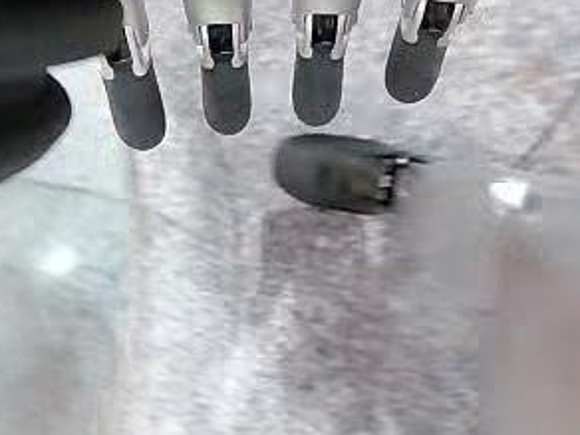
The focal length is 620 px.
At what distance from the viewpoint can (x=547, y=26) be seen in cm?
59.1

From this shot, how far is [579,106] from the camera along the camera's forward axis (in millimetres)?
594

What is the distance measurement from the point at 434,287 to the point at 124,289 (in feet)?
0.969

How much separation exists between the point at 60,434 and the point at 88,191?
24.7cm

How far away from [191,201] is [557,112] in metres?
0.343

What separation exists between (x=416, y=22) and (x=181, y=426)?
536 mm

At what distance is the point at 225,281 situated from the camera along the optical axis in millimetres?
597

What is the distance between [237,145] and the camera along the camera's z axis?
23.17 inches

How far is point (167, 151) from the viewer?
1.939 ft

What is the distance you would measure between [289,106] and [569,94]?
0.252 meters

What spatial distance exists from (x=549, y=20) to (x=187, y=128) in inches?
13.31

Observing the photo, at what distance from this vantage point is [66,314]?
605mm

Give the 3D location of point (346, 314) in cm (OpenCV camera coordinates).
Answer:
(5.3, 9.3, 59.5)

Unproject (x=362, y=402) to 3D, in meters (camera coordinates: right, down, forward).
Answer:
(0.069, 0.179, 0.599)

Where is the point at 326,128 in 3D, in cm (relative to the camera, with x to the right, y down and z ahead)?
(3.3, -8.2, 59.1)

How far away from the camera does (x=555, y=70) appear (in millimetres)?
591

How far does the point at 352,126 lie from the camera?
594 millimetres

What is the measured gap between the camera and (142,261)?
599 millimetres
